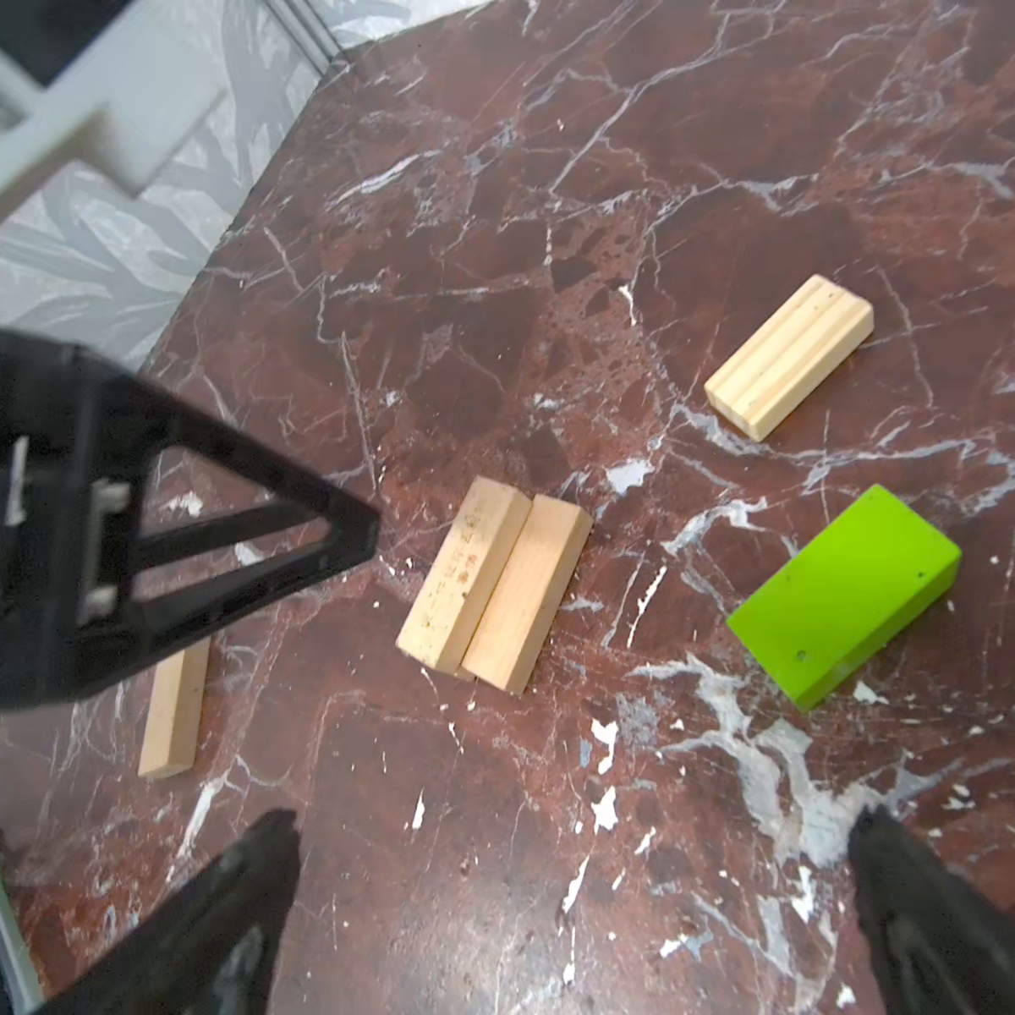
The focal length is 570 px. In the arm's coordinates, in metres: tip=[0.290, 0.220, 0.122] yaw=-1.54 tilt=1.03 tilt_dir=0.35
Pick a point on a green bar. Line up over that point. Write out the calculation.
Green bar: at (879, 565)
Spot straight below the gripper: (725, 834)
Error right in the picture ≈ 0.060 m
Error up in the picture ≈ 0.065 m
Picture right, in the arm's axes = (cos(yaw), sin(yaw)) = (cos(-1.54), sin(-1.54)) = (0.031, -1.000)
Picture up, in the arm's axes = (-sin(yaw), cos(yaw)) = (1.000, 0.031)
Move = error right · picture right + error up · picture up = 0.060 · (0.031, -1.000) + 0.065 · (1.000, 0.031) = (0.067, -0.058) m
New position = tip + move = (0.290, 0.220) + (0.067, -0.058) = (0.357, 0.162) m
Distance to move = √(0.067² + (-0.058)²) = 0.089 m
Lined up before the move (within 0.02 m)? 0.089 ≥ 0.02, so no
